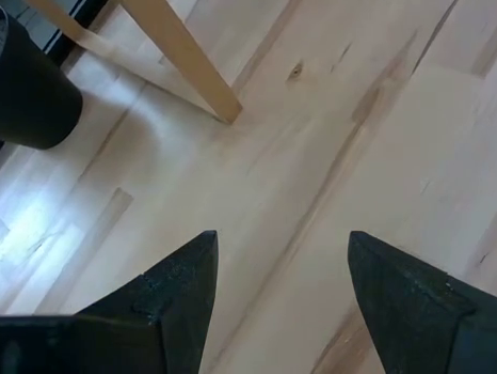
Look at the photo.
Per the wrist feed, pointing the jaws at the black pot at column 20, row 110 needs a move up.
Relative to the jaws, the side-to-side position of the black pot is 219 mm left.
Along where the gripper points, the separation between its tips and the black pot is 214 mm.
